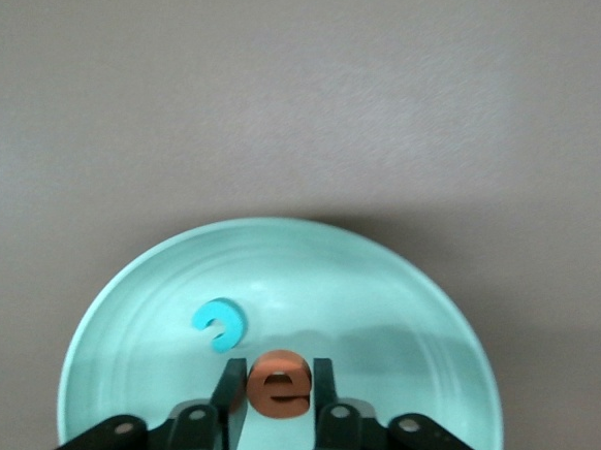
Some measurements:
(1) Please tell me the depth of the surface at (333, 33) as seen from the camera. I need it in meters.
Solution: 0.179 m.
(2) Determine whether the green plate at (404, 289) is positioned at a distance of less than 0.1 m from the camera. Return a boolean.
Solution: False
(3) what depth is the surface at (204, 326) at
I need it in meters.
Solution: 0.187 m.
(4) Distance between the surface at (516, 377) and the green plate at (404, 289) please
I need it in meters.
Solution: 0.078 m.
